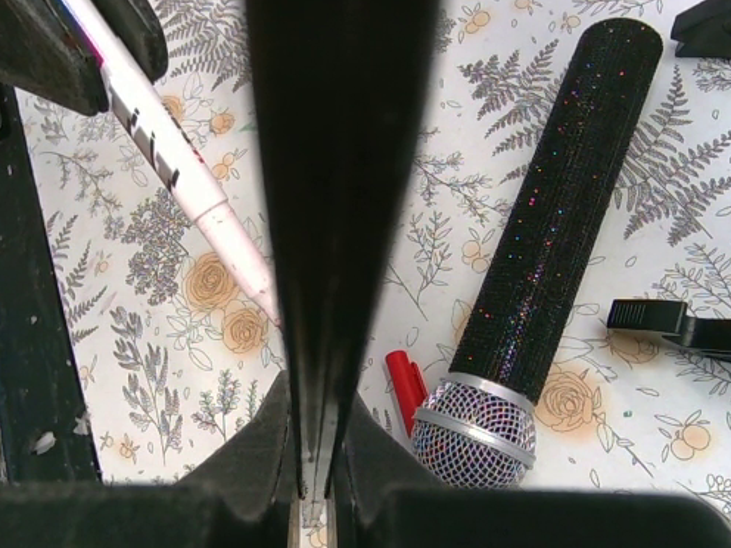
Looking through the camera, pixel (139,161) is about 40.6 cm away.
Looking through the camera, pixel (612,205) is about 28.9 cm away.
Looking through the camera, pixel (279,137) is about 4.7 cm away.
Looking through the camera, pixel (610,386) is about 25.7 cm away.
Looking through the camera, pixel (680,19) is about 29.4 cm away.
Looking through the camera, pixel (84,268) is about 38.4 cm away.
